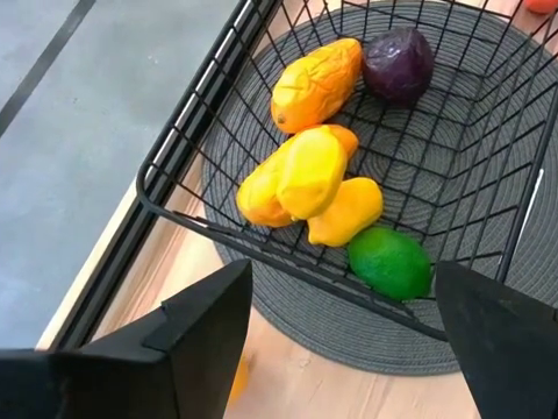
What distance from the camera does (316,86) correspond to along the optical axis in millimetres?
315

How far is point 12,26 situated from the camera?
171.3 cm

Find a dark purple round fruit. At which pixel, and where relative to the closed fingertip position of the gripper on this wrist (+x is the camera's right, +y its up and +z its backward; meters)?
[396,64], offset (0.080, 0.144, -0.206)

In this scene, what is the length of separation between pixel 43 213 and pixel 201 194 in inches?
50.56

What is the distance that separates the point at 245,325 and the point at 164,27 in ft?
5.598

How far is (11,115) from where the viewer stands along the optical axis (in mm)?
1573

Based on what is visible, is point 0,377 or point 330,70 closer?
point 0,377

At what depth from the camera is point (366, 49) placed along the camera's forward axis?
0.336 m

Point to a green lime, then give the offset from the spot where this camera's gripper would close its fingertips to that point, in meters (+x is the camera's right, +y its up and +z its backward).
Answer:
(391,262), offset (0.062, -0.019, -0.165)

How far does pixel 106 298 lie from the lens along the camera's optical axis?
0.355 m

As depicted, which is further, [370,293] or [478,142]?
[478,142]

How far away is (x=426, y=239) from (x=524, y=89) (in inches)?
7.10

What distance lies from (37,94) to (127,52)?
0.388m

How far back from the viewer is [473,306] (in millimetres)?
82

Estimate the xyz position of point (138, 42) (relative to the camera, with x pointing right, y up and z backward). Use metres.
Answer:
(-0.553, 0.665, -1.563)

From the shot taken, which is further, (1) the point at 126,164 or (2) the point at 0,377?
(1) the point at 126,164

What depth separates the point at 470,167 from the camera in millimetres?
305

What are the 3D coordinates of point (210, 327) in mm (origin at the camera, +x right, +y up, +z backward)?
(-13, -23, -74)

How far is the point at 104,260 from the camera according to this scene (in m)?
0.358
